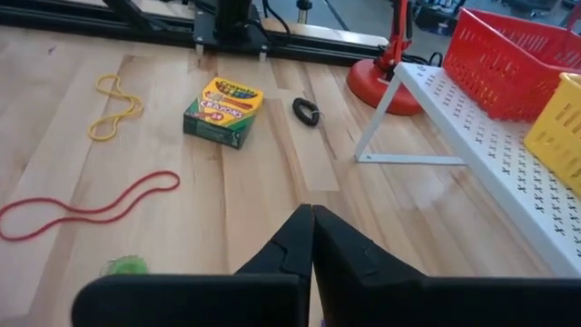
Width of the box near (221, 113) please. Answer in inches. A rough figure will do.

3

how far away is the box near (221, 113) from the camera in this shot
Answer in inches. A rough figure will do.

14

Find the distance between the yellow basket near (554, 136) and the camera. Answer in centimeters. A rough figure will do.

21

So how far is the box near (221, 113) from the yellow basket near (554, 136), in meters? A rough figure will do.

0.31

